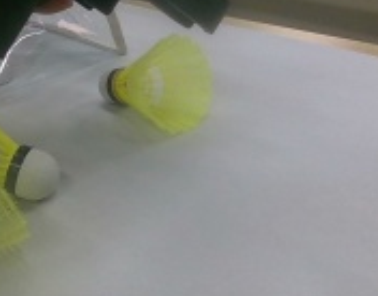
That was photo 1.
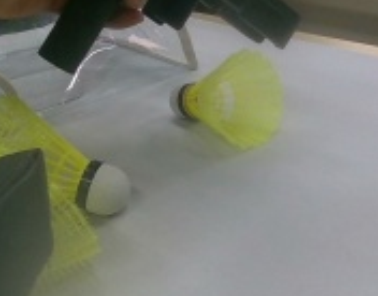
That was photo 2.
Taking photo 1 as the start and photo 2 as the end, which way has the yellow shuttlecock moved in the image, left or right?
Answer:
Right.
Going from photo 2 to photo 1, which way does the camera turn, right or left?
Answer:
Right.
